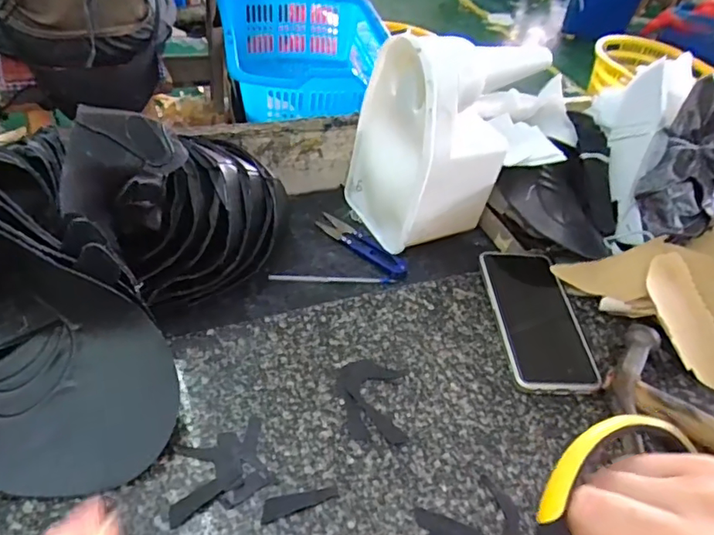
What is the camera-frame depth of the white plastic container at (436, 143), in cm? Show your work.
Edges: (487, 46), (391, 252)
True span across the line of sight ≈ 23.8 cm
Span in pixels = √((487 - 391)² + (252 - 46)²) = 227 px
Focal length ≈ 540 px
Depth = focal length · true span / span in pixels = 540 · 23.8 / 227 = 56.6 cm
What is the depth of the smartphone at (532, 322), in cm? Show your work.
Edges: (515, 254), (562, 392)
True span across the line of sight ≈ 13.8 cm
Span in pixels = √((562 - 515)² + (392 - 254)²) = 146 px
Depth = focal length · true span / span in pixels = 540 · 13.8 / 146 = 51.0 cm
